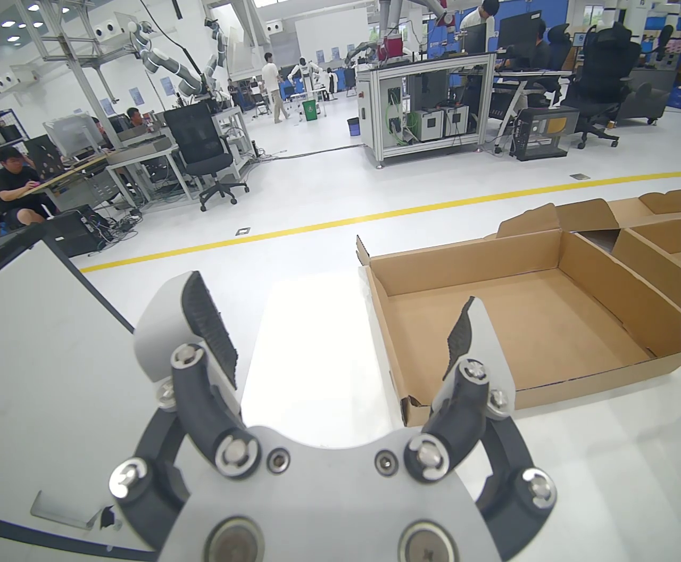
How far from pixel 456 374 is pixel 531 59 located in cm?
375.3

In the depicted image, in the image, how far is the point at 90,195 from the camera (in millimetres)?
3033

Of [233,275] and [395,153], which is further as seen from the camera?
[395,153]

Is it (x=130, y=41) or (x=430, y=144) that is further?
(x=130, y=41)

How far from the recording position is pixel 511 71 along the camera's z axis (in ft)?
7.95

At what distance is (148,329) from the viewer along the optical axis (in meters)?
0.09

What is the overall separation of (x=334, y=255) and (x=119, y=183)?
3.29 meters

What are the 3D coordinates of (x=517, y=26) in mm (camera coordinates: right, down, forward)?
(1843, -2545, 2224)

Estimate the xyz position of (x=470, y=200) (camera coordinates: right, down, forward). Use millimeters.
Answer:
(1164, -702, 2093)

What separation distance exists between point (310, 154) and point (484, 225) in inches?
111.42

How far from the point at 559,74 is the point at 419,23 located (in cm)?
300.7

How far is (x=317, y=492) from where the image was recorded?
5.3cm

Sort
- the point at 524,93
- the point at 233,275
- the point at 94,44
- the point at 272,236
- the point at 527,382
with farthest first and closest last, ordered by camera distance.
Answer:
the point at 94,44 → the point at 524,93 → the point at 272,236 → the point at 233,275 → the point at 527,382

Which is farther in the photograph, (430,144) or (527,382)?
(430,144)

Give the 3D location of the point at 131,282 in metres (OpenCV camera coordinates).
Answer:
(-1.617, -0.016, 1.998)

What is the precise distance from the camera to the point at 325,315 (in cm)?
42.6

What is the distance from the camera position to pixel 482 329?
9.8cm

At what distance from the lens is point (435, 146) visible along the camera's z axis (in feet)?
9.45

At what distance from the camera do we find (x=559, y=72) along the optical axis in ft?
7.30

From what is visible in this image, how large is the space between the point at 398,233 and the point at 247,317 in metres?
1.21

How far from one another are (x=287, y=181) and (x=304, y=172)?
0.30 metres

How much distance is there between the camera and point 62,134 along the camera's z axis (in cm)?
260.4

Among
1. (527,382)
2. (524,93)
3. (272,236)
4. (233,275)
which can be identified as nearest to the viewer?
(527,382)
